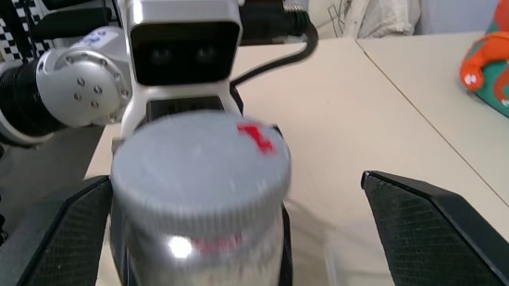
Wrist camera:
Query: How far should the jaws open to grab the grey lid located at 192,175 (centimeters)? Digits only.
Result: 4.5
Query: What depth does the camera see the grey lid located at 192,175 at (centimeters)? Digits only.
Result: 8.8
